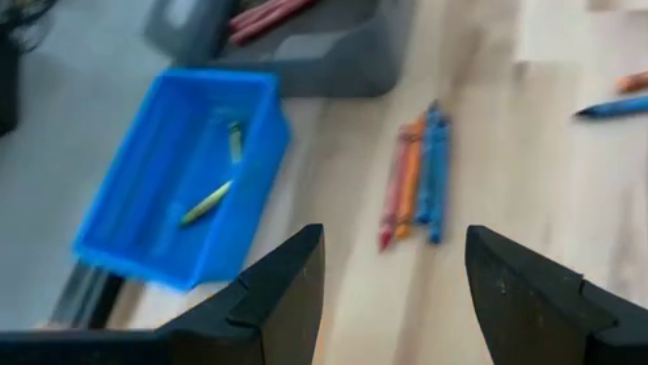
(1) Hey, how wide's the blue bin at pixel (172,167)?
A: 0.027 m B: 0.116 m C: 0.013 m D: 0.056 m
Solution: B
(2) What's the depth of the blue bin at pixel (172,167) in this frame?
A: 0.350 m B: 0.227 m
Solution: A
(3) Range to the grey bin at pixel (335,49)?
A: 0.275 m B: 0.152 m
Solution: A
